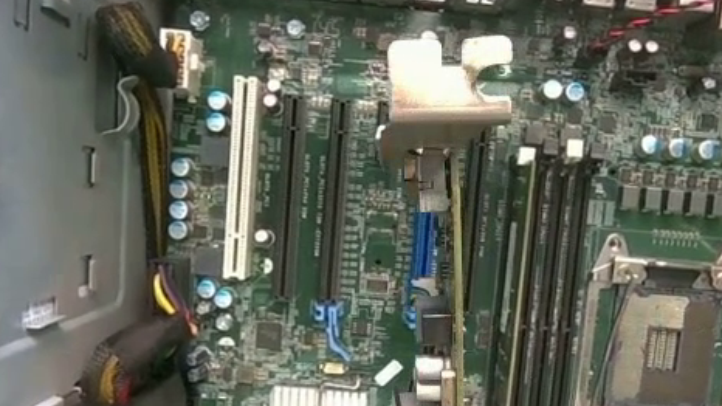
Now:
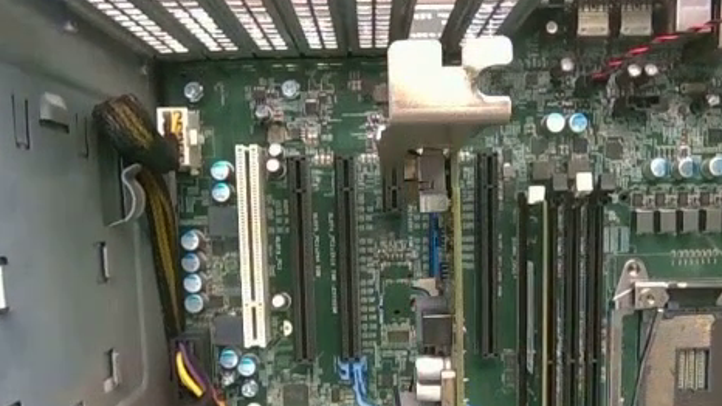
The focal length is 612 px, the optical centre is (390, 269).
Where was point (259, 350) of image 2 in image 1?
[237, 284]
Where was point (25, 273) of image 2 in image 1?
[10, 152]
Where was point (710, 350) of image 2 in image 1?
[682, 333]
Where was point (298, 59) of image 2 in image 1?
[306, 0]
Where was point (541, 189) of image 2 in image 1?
[531, 151]
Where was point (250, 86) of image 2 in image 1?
[255, 21]
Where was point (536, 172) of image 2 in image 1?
[529, 137]
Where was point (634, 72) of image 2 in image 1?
[635, 47]
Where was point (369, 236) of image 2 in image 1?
[358, 182]
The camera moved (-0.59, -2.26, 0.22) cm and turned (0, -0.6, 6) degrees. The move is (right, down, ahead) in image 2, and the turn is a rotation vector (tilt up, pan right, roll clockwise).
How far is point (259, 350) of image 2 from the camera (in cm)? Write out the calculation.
In image 1: (237, 284)
Lens distortion: small
With the camera's turn undone = (237, 284) rotated by (0, 0.6, -6) degrees = (246, 299)
Shift in y = 299 - 350 = -51 px
Pixels from centre = 299 - 269 = 30 px
Depth = (focal length * move down - pixels from centre * move ahead) / shift = (612 * (-2.26) - 30 * 0.22) / (-51) = (-1383.12 - 6.6) / (-51) = -1389.72 / (-51) = 27.2 cm
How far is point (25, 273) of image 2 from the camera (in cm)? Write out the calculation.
In image 1: (10, 152)
Lens distortion: small
With the camera's turn undone = (10, 152) rotated by (0, 0.6, -6) degrees = (9, 193)
Shift in y = 193 - 273 = -80 px
Pixels from centre = 193 - 269 = -76 px
Depth = (focal length * move down - pixels from centre * move ahead) / shift = (612 * (-2.26) - (-76) * 0.22) / (-80) = (-1383.12 - (-16.72)) / (-80) = -1366.4 / (-80) = 17.1 cm
